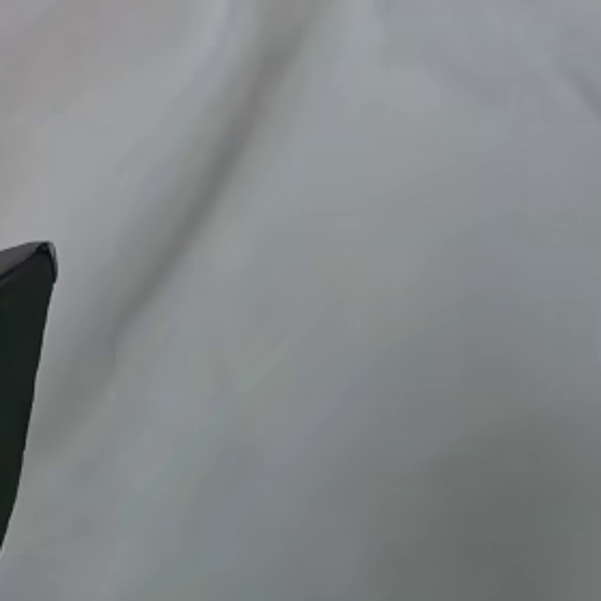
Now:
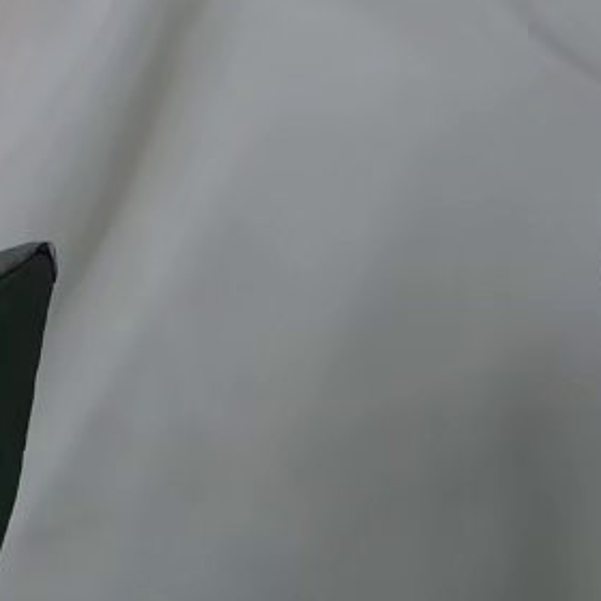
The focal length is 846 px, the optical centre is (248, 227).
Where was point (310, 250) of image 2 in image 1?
[377, 281]
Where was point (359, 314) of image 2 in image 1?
[418, 344]
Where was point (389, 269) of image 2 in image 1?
[449, 306]
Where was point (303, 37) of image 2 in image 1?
[385, 92]
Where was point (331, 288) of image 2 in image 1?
[394, 318]
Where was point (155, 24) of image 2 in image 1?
[253, 66]
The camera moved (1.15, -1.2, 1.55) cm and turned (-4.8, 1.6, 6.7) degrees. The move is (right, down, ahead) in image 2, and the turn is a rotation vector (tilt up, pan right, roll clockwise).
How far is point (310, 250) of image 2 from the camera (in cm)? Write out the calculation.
Same point in image 1: (377, 281)
Lens distortion: small
With the camera's turn undone = (377, 281) rotated by (4.8, -1.6, -6.7) degrees = (354, 196)
Shift in y = 196 - 250 = -54 px
Pixels from centre = 196 - 227 = -31 px
Depth = (focal length · move down - pixels from centre · move ahead) / shift = (846 · (-1.2) - (-31) · 1.55) / (-54) = (-1015.2 - (-48.05)) / (-54) = -967.15 / (-54) = 17.9 cm
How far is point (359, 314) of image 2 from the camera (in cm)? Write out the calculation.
Same point in image 1: (418, 344)
Lens distortion: small
With the camera's turn undone = (418, 344) rotated by (4.8, -1.6, -6.7) degrees = (401, 253)
Shift in y = 253 - 314 = -61 px
Pixels from centre = 253 - 227 = 26 px
Depth = (focal length · move down - pixels from centre · move ahead) / shift = (846 · (-1.2) - 26 · 1.55) / (-61) = (-1015.2 - 40.3) / (-61) = -1055.5 / (-61) = 17.3 cm
